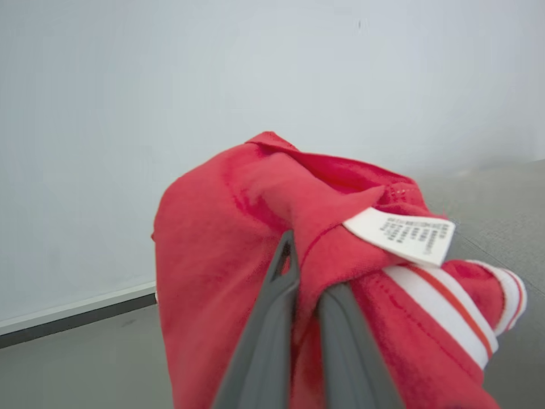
> The surface at (505, 27) vs the surface at (226, 74): is the first one nearer the camera? Reply YES or NO.
NO
> How far away from the viewer does the surface at (343, 71) sit? Tell me briefly.
Somewhere near 57.2 centimetres.
> Find the real distance, not the image one, between the surface at (14, 292) and the surface at (505, 27). Tell me briefly.
127.9 centimetres or so.
> Which of the surface at (310, 22) or the surface at (5, 86) is the shorter distance from the camera? Answer in a sentence.
That would be the surface at (5, 86).
> Compute the norm of the vector from the surface at (5, 86) to the surface at (67, 74). Tell me briefly.
Approximately 7.9 centimetres.
